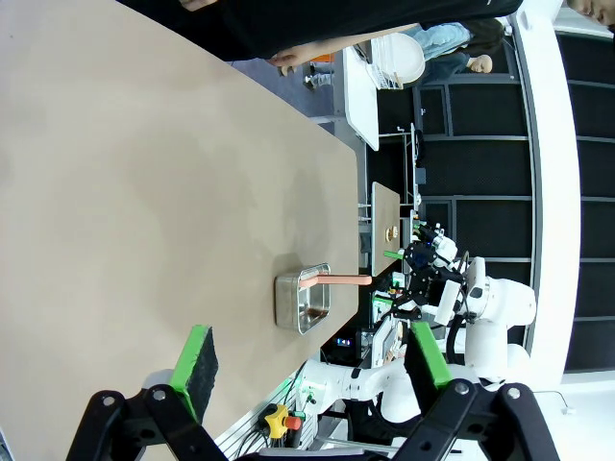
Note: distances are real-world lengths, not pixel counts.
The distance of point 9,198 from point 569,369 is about 17.5 ft.
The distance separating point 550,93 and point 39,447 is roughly 16.8 ft.
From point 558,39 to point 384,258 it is 14.2 ft.
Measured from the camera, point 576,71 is 11.0 ft away.
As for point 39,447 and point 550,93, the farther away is point 550,93.
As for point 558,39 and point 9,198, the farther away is point 558,39.
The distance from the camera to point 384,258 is 7.7 ft.
